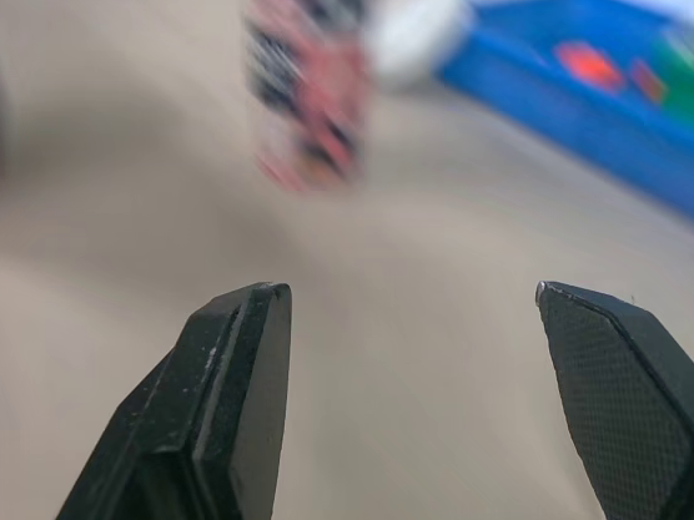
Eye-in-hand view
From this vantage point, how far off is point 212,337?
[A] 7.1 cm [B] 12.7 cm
A
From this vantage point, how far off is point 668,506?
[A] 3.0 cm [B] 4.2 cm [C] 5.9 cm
C
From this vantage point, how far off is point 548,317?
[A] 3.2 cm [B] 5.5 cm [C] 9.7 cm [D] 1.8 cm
C
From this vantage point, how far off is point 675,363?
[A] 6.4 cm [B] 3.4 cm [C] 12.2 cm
A
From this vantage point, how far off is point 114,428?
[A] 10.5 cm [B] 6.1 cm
B
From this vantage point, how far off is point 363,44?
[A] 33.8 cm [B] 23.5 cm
B
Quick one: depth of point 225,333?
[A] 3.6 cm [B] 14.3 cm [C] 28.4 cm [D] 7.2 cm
D
